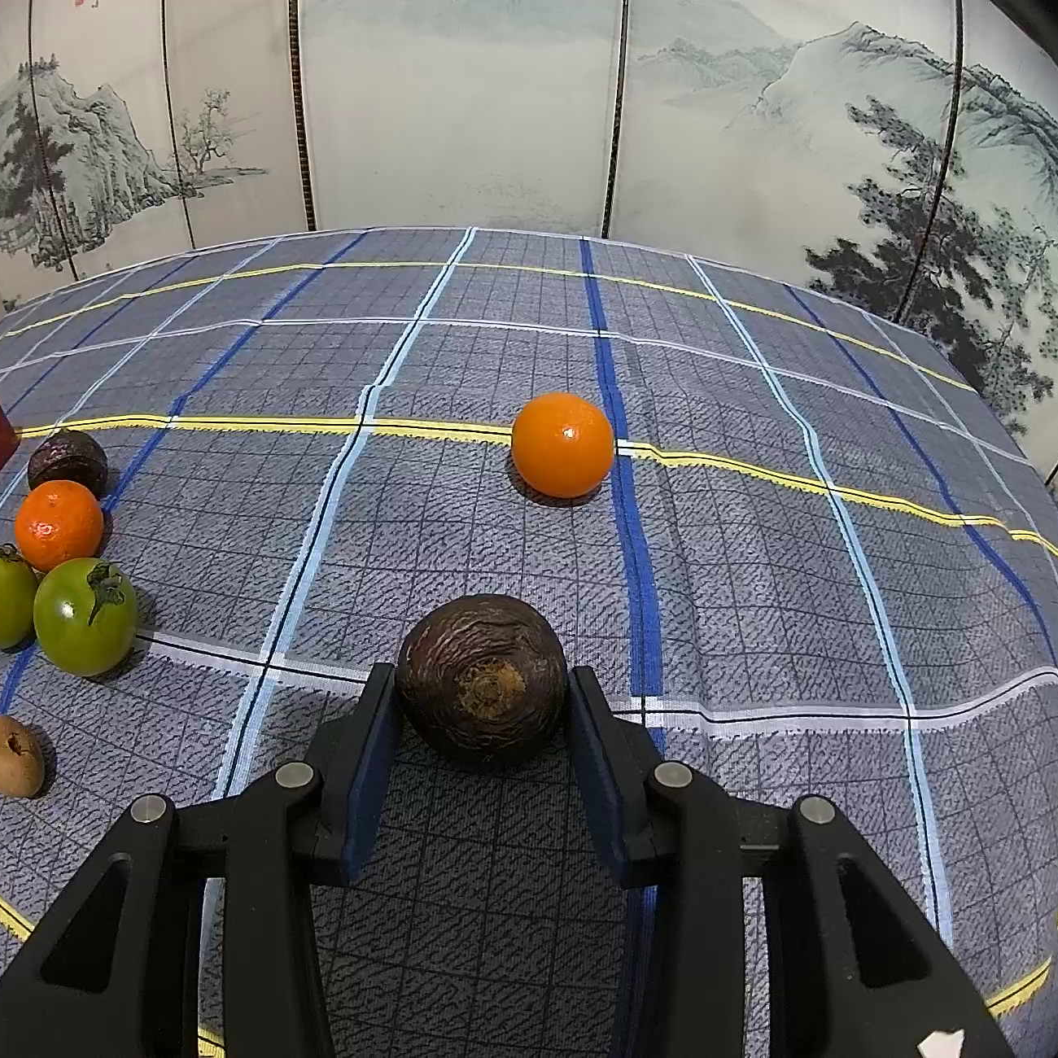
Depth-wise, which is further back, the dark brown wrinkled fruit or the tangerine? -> The tangerine.
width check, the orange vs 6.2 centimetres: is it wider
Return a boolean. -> False
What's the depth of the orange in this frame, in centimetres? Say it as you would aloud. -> Fifteen centimetres.
